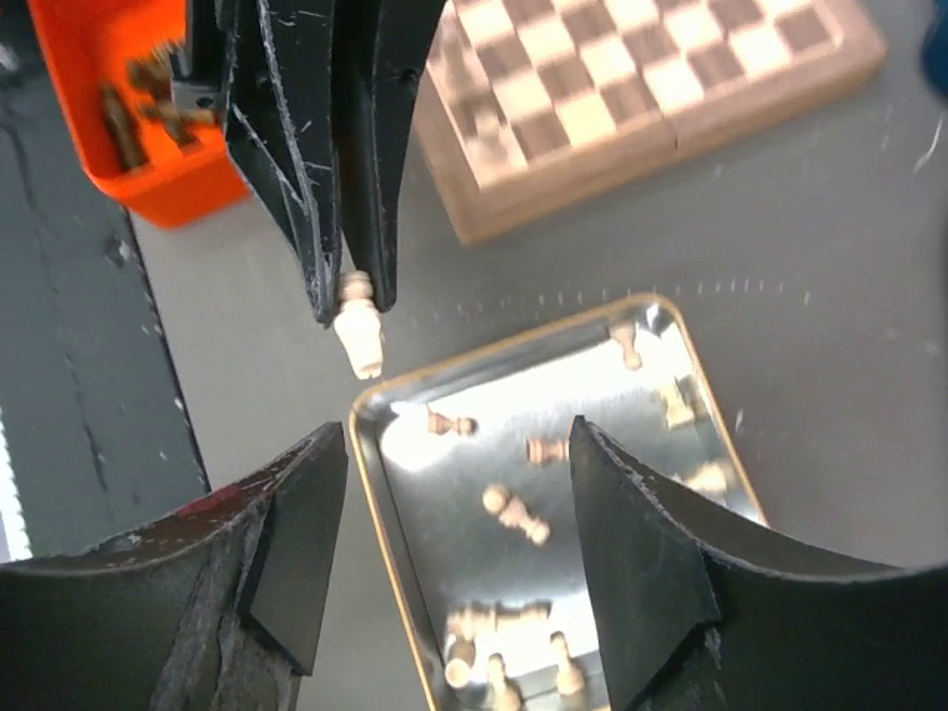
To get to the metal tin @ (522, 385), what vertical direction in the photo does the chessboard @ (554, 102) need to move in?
down
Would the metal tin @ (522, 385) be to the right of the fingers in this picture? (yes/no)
yes
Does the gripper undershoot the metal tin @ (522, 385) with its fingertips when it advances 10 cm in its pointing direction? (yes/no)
yes
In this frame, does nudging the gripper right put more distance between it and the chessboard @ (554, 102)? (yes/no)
no
